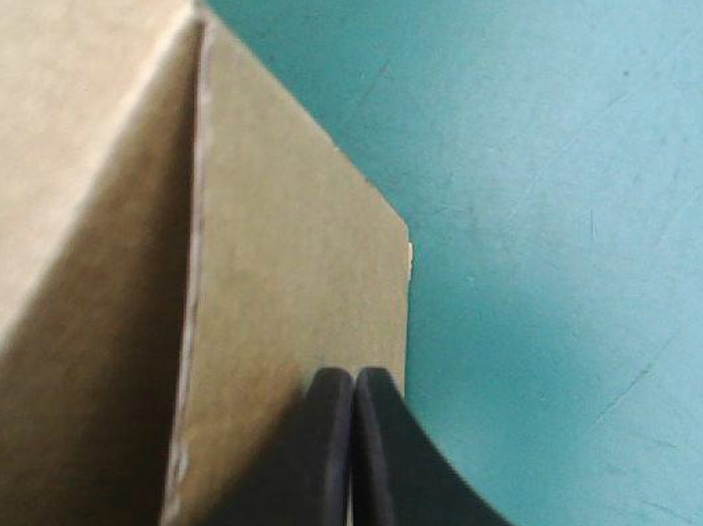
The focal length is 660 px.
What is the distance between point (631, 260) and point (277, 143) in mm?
168

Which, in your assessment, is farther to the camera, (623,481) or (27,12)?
(623,481)

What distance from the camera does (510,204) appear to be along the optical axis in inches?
9.69

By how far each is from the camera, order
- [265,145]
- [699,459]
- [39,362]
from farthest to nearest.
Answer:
[699,459], [265,145], [39,362]

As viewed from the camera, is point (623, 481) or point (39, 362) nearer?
point (39, 362)

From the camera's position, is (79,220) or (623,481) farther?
(623,481)

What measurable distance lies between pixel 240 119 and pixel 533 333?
0.175m

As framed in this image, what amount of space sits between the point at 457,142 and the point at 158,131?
0.601 feet

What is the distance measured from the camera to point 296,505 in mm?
77

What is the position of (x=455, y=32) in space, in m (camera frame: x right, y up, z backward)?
(0.040, 0.088, -0.251)

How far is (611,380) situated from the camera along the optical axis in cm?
23.7

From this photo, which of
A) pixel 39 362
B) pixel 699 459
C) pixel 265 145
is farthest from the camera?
pixel 699 459

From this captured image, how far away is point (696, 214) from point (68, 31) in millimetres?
215

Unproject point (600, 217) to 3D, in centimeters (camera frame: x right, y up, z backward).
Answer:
(8.9, 1.6, -23.9)

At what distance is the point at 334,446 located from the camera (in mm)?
91

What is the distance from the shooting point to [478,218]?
0.249 meters

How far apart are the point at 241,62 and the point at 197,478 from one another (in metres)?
0.059

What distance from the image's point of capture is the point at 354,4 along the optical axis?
261 millimetres

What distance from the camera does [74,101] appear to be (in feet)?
0.261

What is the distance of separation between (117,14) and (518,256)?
189 millimetres

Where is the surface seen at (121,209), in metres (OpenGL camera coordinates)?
(-0.028, 0.007, -0.081)

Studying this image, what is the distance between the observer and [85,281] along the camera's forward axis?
0.079 meters

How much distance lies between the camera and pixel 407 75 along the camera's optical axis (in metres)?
0.256
